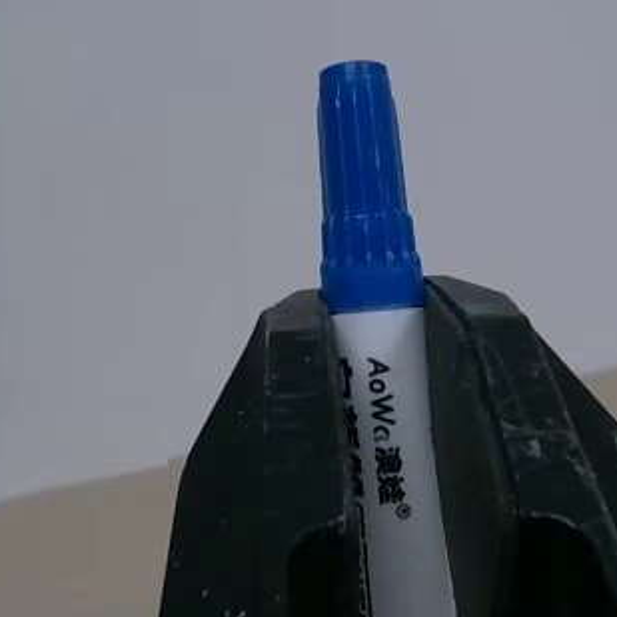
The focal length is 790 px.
As far as I can tell, the thinner marker is 4 in from the camera.
